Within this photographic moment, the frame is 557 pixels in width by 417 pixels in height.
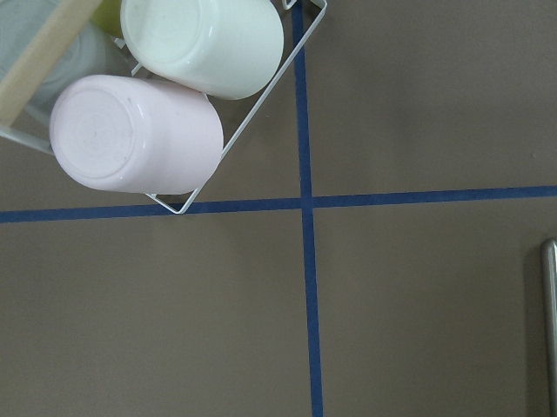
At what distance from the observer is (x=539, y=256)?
1.180 feet

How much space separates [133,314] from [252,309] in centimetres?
10.4

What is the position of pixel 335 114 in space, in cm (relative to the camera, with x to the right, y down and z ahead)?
(5.0, -8.6, 36.1)

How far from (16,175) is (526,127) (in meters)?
0.46

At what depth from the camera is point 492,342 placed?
14.05 inches

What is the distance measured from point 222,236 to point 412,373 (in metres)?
0.21

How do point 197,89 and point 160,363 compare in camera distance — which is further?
point 160,363

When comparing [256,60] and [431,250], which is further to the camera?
[431,250]

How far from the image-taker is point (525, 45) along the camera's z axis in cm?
36.4

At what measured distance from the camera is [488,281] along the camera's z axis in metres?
0.36

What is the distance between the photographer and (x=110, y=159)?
0.20m

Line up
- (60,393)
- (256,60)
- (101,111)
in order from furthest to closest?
(60,393), (256,60), (101,111)

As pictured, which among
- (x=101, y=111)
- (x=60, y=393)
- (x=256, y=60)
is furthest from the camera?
(x=60, y=393)

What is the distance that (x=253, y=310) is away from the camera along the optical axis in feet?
1.17

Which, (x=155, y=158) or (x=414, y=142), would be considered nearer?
(x=155, y=158)

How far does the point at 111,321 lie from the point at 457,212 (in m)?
0.32

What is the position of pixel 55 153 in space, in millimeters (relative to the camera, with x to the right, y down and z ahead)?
(-114, -29, 207)

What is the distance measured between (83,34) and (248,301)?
0.778 ft

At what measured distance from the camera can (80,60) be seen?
0.21m

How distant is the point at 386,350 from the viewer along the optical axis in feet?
1.17

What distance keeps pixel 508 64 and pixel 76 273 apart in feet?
1.40

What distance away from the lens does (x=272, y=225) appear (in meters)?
0.36

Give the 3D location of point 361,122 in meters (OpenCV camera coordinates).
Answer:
(0.074, -0.079, 0.361)
